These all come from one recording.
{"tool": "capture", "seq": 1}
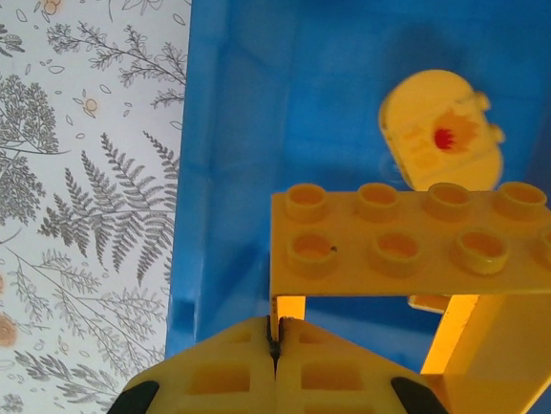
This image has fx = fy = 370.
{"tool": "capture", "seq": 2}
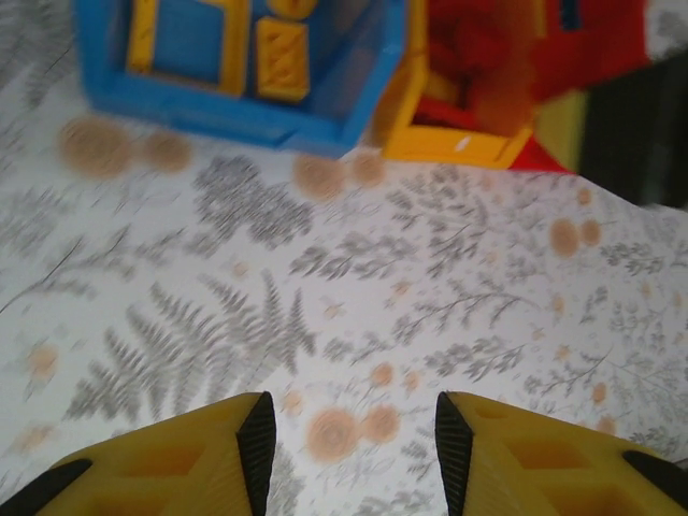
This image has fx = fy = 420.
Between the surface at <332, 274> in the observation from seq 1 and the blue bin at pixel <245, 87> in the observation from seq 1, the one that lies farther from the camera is the blue bin at pixel <245, 87> in the observation from seq 1.
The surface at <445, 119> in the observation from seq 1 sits 16cm from the camera.
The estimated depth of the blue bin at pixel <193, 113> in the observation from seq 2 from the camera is 23cm.
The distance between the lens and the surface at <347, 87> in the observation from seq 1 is 20cm.
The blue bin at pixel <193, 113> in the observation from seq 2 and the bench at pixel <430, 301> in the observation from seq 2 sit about 23cm from each other.
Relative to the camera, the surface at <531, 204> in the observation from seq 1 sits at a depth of 8cm.
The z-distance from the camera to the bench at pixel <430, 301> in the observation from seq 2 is 35cm.
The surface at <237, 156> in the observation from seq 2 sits 29cm from the camera.
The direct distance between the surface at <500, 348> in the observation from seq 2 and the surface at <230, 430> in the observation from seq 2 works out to 35cm.
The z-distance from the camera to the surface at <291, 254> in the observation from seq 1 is 7cm.
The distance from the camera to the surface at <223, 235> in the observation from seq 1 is 13cm.
